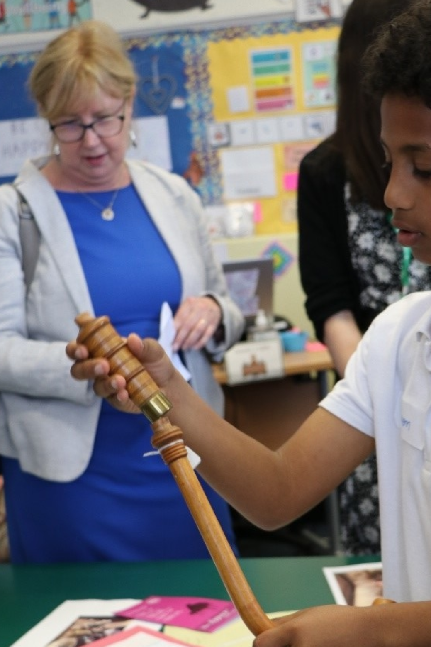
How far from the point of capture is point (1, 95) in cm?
369

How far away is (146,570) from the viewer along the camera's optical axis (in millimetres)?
1525

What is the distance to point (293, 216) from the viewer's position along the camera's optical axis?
3.73 meters

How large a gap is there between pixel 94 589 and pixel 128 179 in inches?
29.3

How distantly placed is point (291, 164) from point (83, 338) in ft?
9.35

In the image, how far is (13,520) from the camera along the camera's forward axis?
1824 millimetres

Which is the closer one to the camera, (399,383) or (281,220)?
(399,383)

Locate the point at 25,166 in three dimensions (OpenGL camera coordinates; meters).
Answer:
(-0.33, 0.27, -1.82)

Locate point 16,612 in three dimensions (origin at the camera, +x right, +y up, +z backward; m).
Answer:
(-0.27, -0.40, -1.41)

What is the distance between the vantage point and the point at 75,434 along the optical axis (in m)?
1.70

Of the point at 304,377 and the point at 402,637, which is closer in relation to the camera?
the point at 402,637

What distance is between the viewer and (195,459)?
1006 millimetres

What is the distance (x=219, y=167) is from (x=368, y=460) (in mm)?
2132

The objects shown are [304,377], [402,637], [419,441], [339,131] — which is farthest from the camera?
[304,377]

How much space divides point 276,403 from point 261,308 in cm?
32

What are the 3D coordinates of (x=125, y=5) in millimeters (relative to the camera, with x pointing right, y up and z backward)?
(-303, 1080, -3626)

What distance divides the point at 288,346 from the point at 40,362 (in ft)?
5.31

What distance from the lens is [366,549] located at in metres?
1.80

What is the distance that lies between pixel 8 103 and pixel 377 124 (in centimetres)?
233

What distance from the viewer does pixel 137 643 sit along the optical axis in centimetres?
126

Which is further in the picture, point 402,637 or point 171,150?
point 171,150

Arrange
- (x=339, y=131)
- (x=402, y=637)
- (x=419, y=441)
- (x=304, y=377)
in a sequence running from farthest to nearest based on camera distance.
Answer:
(x=304, y=377)
(x=339, y=131)
(x=419, y=441)
(x=402, y=637)

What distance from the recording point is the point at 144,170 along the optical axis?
1.88 m
